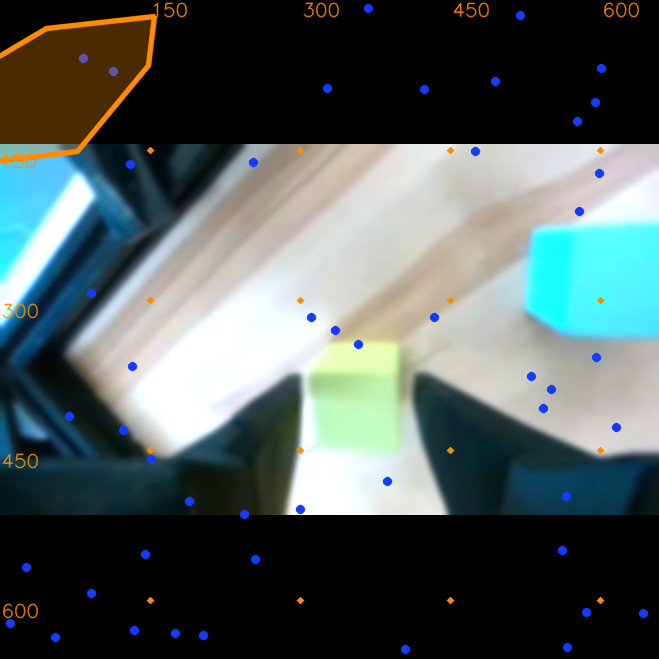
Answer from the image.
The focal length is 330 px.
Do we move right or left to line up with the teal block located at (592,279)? I'd say right.
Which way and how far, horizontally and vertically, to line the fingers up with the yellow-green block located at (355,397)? Shift it 0.1 inches left and 0.1 inches down.
